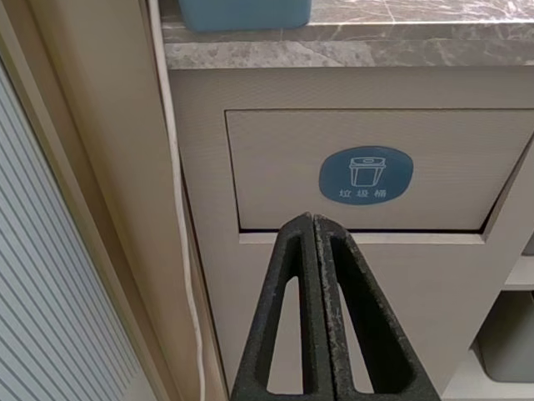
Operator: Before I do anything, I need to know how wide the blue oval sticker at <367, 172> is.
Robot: About 10.0 centimetres
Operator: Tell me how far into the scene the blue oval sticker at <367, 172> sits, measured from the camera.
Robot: About 58.2 centimetres
